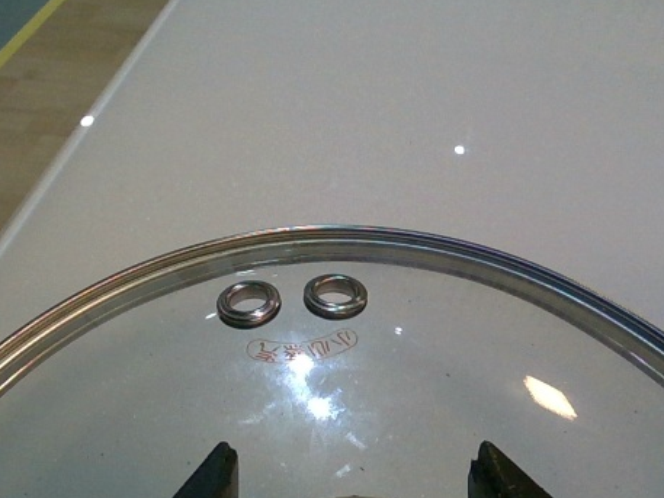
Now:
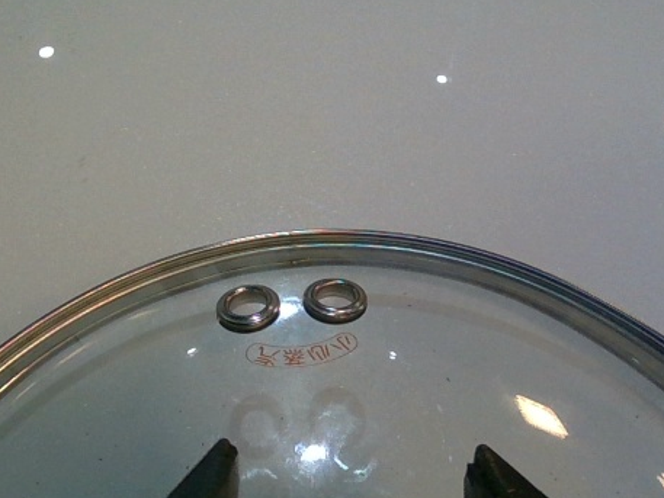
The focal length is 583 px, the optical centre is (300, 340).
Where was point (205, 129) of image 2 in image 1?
hidden
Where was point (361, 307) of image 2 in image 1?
moved
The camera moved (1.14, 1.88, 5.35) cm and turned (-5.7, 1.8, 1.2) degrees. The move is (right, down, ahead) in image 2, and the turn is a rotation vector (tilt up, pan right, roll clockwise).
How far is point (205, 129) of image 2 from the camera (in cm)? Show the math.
Same point in image 1: hidden, so can't triangulate
Estimated depth ≈ 22.6 cm
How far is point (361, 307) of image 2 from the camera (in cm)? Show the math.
Same point in image 1: it moved, so can't triangulate
Estimated depth ≈ 16.9 cm
